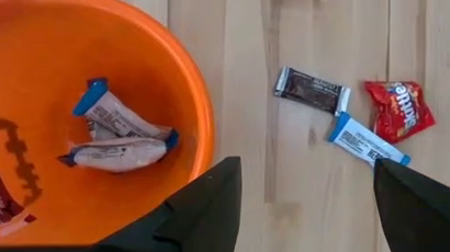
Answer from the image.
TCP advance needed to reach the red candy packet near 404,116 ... 9in
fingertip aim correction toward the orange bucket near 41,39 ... left: 7in and up: 1in
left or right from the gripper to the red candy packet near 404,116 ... right
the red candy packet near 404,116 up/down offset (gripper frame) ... down: 3in
